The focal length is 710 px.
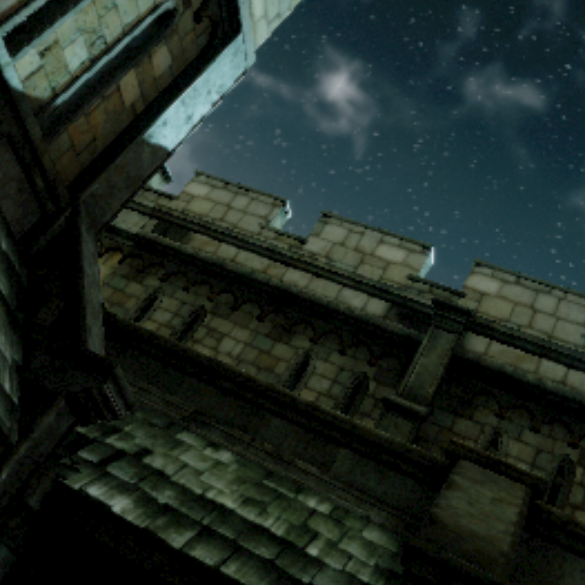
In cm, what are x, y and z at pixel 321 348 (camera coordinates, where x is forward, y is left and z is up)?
(1227, -45, -93)

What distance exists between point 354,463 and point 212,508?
1855 mm

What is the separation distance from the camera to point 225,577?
17.9 feet

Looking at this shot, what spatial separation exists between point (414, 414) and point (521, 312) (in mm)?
2944

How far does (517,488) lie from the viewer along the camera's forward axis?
6929 mm

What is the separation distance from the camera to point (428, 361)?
38.2 feet

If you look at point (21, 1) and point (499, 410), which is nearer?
point (21, 1)

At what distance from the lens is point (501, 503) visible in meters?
6.53

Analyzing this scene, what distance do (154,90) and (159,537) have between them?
5.06 m

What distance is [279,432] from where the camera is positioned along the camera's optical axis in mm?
7809

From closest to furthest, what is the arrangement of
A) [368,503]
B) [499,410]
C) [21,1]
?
1. [21,1]
2. [368,503]
3. [499,410]

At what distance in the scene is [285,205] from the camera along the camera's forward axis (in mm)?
14268

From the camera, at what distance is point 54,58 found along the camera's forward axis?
664 centimetres

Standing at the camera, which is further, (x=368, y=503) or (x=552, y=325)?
(x=552, y=325)

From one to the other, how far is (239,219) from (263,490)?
26.2 feet

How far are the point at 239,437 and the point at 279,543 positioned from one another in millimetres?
1718

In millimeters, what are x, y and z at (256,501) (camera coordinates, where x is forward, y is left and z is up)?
(6565, 346, -1898)

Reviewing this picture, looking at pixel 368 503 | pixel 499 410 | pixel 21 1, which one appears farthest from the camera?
pixel 499 410

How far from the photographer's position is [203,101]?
8.80m

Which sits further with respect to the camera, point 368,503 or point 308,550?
point 368,503

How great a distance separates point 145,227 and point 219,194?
165 centimetres

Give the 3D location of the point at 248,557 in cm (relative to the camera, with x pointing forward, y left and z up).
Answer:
(578, 38, -211)

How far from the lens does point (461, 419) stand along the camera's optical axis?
1130cm
